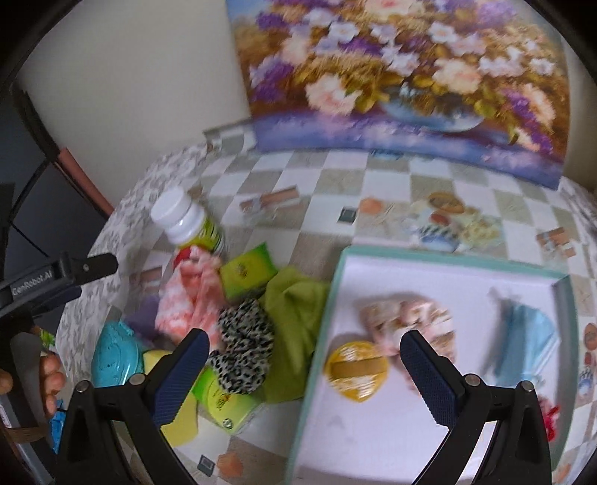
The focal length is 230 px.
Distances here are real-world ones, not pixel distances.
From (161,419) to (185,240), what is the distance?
224mm

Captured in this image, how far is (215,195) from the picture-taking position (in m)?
0.372

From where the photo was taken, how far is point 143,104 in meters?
0.451

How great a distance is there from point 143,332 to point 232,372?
163 millimetres

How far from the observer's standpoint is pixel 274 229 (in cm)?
29.4

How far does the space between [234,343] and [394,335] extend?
0.145 meters

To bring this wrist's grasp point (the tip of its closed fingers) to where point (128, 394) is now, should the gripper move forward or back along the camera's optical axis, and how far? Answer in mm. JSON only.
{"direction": "back", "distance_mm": 78}

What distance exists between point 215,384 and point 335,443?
0.124 meters

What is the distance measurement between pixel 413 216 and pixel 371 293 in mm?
115

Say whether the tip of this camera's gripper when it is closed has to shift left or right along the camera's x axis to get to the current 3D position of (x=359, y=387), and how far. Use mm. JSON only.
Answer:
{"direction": "right", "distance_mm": 45}

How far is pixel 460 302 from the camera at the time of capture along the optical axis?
18.6 centimetres

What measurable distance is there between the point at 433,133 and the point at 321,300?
0.303 meters

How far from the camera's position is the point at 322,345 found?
0.181m

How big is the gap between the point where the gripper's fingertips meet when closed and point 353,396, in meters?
0.087

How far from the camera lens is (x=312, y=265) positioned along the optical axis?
25.4cm

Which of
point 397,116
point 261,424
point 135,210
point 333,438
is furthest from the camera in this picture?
point 135,210

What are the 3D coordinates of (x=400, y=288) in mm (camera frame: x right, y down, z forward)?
(97, 26, 210)

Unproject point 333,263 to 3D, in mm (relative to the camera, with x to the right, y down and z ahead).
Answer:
(34, 1, 248)

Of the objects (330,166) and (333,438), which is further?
(330,166)

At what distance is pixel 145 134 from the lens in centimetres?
56.0

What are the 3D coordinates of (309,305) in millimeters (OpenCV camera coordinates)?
(7, 40, 212)

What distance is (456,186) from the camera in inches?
10.16

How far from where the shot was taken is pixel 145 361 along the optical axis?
158mm

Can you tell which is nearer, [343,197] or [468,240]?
[468,240]

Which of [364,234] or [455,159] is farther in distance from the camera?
[455,159]

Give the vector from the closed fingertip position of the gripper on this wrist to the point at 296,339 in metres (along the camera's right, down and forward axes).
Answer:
(-0.007, 0.031, 0.067)

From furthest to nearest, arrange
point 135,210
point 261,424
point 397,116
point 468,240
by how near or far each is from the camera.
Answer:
1. point 135,210
2. point 397,116
3. point 468,240
4. point 261,424
